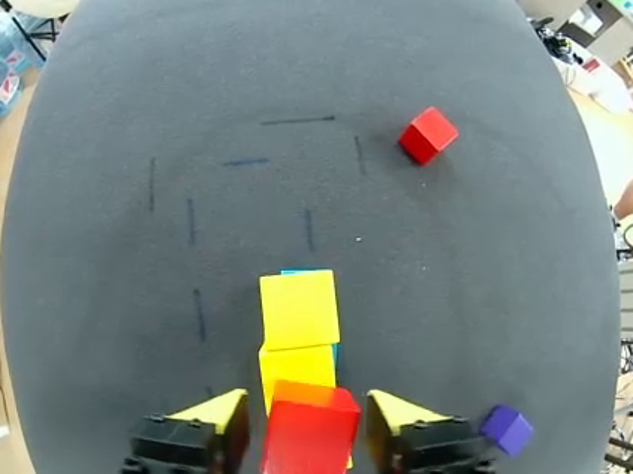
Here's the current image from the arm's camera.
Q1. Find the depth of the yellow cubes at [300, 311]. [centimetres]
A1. 12.5

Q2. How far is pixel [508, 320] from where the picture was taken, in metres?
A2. 0.225

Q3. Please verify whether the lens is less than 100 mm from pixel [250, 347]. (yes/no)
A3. No.

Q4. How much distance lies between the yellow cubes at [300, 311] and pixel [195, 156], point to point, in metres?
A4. 0.164

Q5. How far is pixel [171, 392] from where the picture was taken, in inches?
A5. 7.4

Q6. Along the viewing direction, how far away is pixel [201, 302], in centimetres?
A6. 20.5

